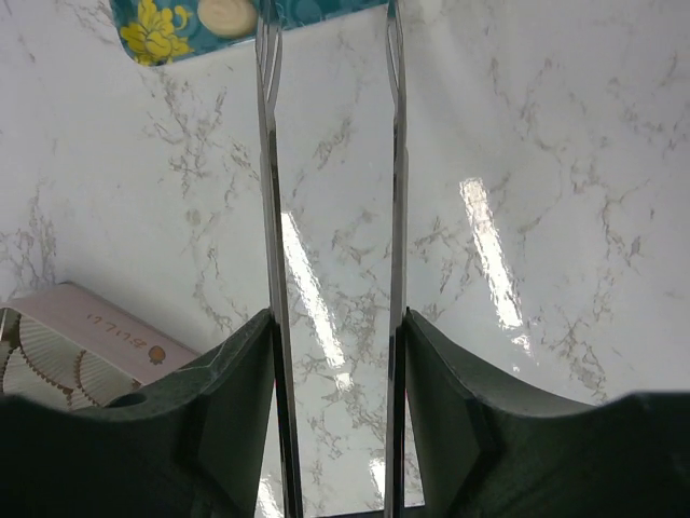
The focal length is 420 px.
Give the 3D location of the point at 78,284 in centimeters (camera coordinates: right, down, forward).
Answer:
(-22.8, 2.1, 36.1)

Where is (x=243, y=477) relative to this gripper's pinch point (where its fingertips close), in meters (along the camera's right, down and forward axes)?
(-0.021, 0.030, -0.052)

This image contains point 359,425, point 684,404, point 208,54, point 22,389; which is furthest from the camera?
point 22,389

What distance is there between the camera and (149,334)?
13.67 inches

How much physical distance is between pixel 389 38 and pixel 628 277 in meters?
0.22

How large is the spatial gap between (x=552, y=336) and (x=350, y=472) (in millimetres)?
196

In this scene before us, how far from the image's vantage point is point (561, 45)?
9.79 inches

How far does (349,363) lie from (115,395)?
7.73 inches

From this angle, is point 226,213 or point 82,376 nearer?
point 226,213

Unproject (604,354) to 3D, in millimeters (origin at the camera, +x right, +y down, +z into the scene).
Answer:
(180, 65, 287)

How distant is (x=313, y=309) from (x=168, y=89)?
0.19 metres

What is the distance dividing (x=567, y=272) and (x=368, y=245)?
5.31 inches

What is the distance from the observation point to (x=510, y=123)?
26.4 cm

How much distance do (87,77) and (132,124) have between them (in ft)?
0.16

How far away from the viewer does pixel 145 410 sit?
6.5 cm

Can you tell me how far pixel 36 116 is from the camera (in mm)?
330

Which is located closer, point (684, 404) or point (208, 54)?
point (684, 404)

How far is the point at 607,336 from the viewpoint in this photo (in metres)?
0.28

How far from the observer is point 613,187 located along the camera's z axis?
26.1 cm

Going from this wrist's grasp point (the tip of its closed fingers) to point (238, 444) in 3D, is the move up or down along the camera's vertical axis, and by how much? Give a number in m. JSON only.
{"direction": "down", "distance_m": 0.020}

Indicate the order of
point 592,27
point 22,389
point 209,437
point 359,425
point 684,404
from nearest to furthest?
point 684,404, point 209,437, point 592,27, point 359,425, point 22,389

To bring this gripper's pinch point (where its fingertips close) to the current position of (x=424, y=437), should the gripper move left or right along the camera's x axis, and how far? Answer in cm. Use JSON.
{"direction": "right", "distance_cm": 2.3}

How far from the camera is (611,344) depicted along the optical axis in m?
0.28

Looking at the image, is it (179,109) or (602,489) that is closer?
(602,489)

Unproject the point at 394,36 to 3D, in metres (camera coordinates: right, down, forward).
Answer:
(0.032, -0.142, 0.266)

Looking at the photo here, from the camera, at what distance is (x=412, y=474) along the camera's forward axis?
33.8 cm

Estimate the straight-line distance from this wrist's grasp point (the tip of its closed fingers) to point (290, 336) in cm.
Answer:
19.1
